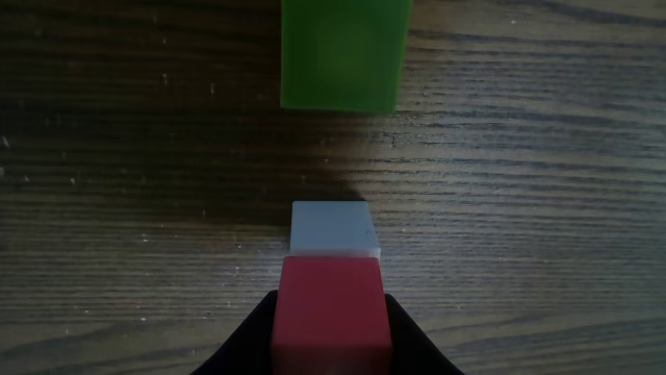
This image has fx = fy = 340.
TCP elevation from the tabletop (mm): 33
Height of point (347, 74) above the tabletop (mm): 30
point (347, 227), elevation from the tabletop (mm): 17
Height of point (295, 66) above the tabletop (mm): 29
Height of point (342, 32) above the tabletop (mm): 31
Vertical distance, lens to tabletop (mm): 101
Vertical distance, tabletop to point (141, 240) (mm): 0
